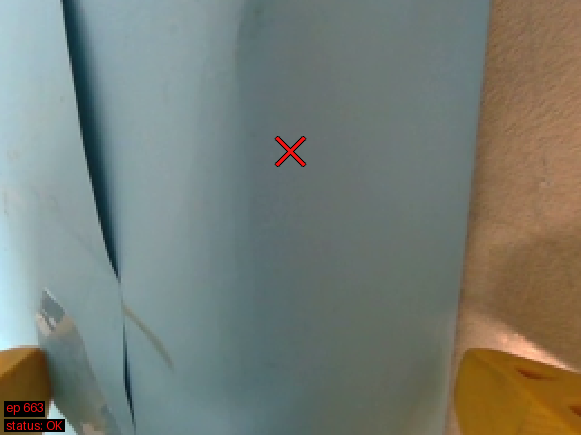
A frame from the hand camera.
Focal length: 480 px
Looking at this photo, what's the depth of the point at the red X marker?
Maybe 61 mm.
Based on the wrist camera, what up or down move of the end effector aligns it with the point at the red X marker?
Jog 50 mm up.
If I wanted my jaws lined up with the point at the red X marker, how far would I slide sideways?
I'd say 5 mm to the right.
